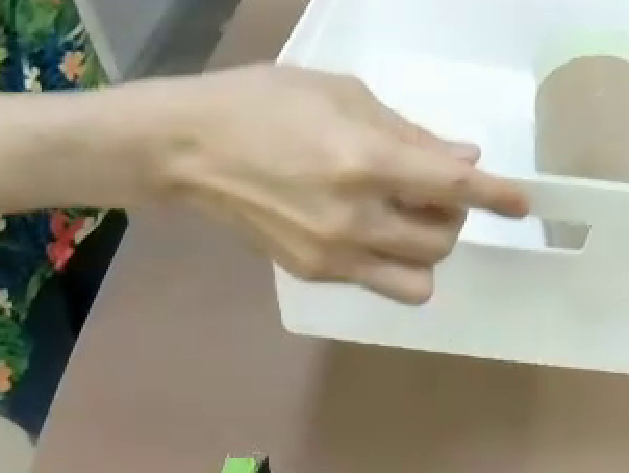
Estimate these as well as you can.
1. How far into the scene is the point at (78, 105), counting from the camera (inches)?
Roughly 11.9 inches.
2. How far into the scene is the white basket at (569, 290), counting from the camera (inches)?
Roughly 14.2 inches.
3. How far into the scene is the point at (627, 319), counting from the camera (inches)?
Roughly 14.6 inches.
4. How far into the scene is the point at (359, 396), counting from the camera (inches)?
Roughly 21.8 inches.
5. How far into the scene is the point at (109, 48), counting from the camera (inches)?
Roughly 88.0 inches.
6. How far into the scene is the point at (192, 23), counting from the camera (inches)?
Roughly 101.5 inches.
